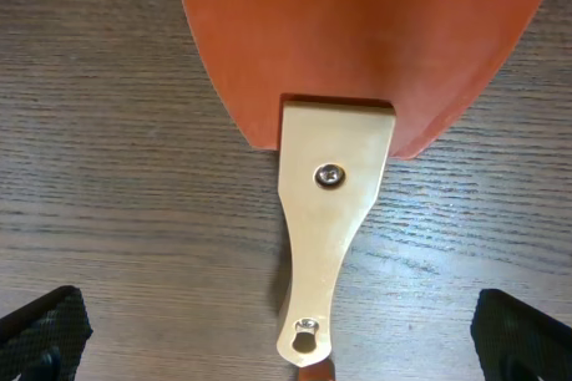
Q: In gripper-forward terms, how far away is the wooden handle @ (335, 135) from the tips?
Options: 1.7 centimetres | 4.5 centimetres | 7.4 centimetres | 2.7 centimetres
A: 4.5 centimetres
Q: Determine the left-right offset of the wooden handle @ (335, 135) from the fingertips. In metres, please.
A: right: 0.018 metres
